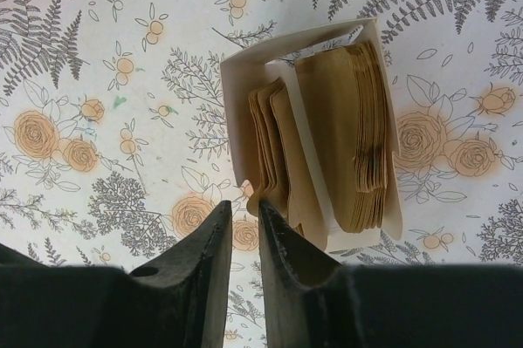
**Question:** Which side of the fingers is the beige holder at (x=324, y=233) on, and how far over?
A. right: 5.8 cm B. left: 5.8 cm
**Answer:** A.

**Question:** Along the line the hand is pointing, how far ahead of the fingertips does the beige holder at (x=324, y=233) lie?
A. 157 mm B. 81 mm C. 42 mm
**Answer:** C.

